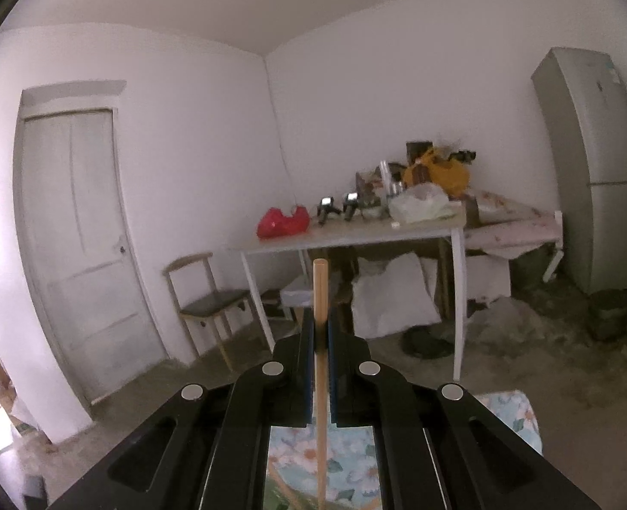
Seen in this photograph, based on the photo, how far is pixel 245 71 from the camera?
7.357ft

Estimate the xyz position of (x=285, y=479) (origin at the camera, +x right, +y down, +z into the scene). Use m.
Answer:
(-0.045, 0.326, 0.281)

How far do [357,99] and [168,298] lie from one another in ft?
7.291

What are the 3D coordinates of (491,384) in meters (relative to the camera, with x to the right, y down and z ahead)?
(0.764, 0.566, 0.859)

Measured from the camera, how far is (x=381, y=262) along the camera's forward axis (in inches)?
66.29

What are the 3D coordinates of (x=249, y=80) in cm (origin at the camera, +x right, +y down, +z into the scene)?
(-69.5, -181.8, 228.5)

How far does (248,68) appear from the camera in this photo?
226.2 cm

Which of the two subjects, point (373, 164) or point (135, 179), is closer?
point (135, 179)

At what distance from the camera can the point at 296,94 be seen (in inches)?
92.27

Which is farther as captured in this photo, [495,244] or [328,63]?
[328,63]

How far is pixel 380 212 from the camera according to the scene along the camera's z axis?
125.8 cm

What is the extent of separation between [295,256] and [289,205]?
0.528 m

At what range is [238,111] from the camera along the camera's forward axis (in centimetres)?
219.3

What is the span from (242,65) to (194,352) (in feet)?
8.974

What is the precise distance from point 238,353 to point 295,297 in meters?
0.613

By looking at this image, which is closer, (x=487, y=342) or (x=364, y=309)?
(x=487, y=342)

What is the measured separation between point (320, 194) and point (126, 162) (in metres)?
1.735

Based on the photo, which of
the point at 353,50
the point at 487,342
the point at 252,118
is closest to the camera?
the point at 487,342

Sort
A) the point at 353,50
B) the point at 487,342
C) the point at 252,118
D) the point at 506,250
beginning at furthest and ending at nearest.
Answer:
the point at 252,118 → the point at 353,50 → the point at 506,250 → the point at 487,342

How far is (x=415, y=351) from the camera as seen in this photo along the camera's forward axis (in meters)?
1.294

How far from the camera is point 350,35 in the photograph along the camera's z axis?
6.124 feet

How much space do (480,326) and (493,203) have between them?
0.998 m

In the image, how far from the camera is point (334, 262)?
6.787 ft
